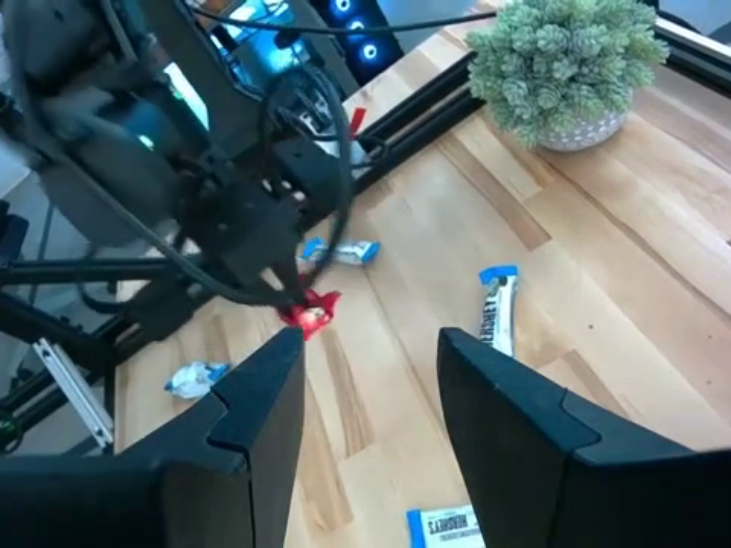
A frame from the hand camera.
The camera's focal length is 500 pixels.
nearest to cam (the spot at (504, 398)|the spot at (422, 58))	The spot at (504, 398)
more distant of the spot at (224, 334) / the spot at (705, 157)	The spot at (224, 334)
the spot at (334, 422) distance from lens	45.8cm
the spot at (76, 402) range from camera	59.1cm
est. distance the spot at (705, 157) to the spot at (568, 90)	12.6cm
the spot at (568, 90) depth	40.9cm
